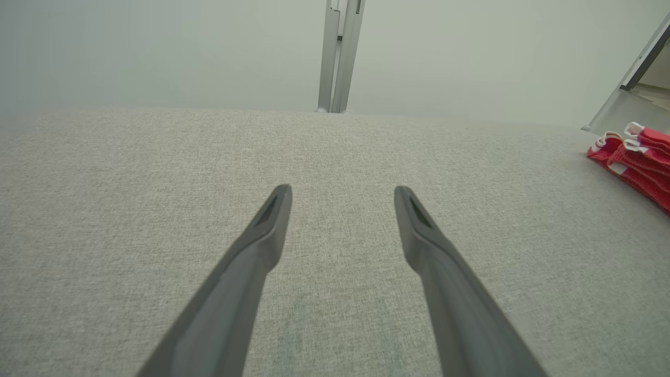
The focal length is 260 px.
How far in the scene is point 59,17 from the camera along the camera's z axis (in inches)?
18.05

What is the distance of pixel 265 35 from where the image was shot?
21.66 inches

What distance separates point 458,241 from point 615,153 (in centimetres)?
32.8

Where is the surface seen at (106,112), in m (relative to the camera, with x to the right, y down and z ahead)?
(-0.275, -0.081, 0.297)

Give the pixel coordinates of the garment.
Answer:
(635,162)

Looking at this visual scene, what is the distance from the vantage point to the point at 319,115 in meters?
0.36

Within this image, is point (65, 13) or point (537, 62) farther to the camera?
point (537, 62)

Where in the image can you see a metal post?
(337, 53)

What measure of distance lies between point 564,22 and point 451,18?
331mm

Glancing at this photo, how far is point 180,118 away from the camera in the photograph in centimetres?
30.1

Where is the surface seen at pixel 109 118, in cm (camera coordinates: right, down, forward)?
(-26.0, -7.1, 28.6)

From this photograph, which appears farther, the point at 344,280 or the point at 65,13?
the point at 65,13

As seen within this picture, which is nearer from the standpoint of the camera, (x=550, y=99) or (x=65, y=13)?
(x=65, y=13)

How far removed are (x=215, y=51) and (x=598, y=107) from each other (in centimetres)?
120.1

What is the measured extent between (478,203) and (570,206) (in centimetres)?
11.1

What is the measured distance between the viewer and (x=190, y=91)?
0.59 meters

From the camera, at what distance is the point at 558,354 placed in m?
0.14

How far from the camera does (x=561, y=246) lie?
0.683ft

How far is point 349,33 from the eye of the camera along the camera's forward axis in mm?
574
